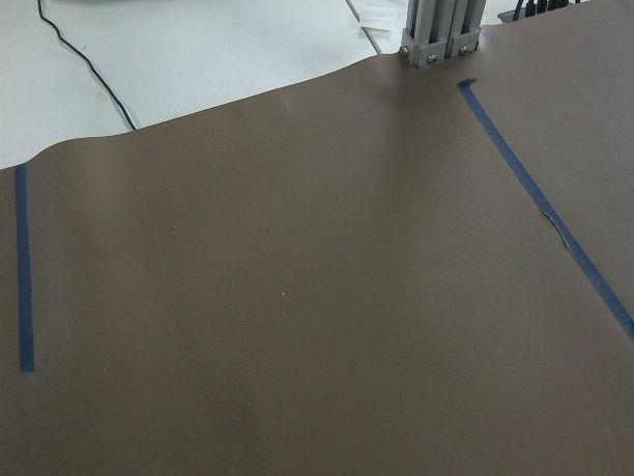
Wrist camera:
- pixel (243, 453) or pixel (549, 210) in front: pixel (243, 453)
- pixel (390, 137) z distance from camera: 0.42 m
- range pixel (633, 384) to pixel (13, 298): 0.44 m
